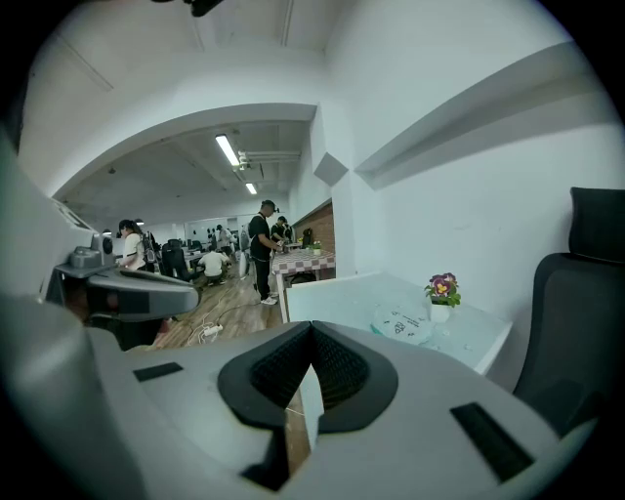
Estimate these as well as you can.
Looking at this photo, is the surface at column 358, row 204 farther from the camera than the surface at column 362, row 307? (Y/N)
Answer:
Y
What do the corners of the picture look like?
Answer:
The corners are dark because the lens gives a rounded, fisheye view.
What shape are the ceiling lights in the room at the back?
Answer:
They are long, narrow strips.
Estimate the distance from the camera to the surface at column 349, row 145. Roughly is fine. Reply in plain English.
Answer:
The depth of the surface at column 349, row 145 is 95 cm.
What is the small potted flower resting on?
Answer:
a pale table
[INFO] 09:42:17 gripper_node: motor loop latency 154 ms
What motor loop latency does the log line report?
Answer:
The log line reports a motor loop latency of 154 ms.
